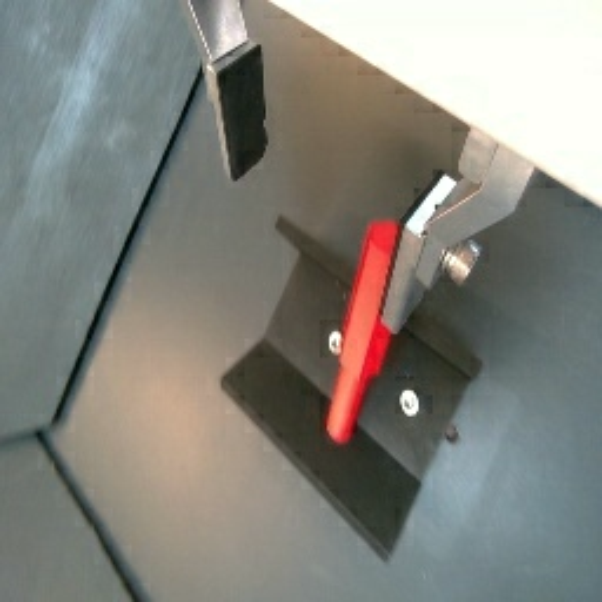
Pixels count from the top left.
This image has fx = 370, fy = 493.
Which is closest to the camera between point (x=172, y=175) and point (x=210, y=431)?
point (x=210, y=431)

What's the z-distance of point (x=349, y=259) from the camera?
243 mm

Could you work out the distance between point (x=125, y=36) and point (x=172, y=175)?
85 mm

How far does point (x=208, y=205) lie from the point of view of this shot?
293 mm

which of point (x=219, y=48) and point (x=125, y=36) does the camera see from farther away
point (x=125, y=36)

